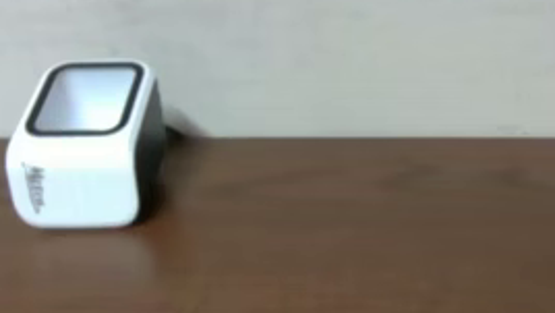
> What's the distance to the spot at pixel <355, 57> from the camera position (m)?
Roughly 0.572 metres
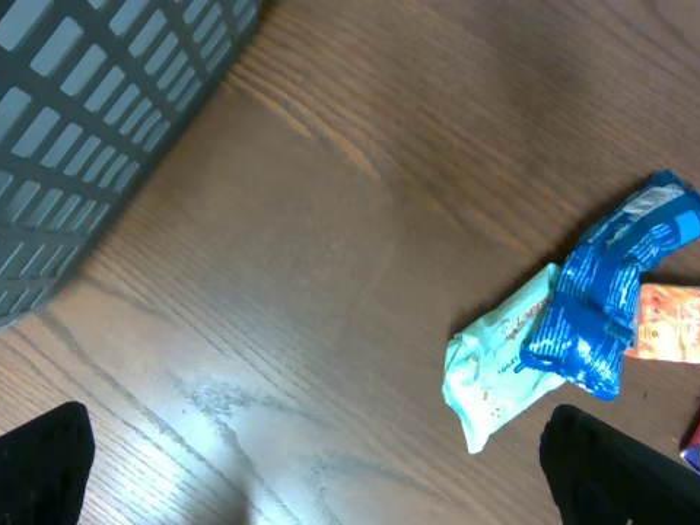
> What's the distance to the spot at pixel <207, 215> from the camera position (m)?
Roughly 0.371 metres
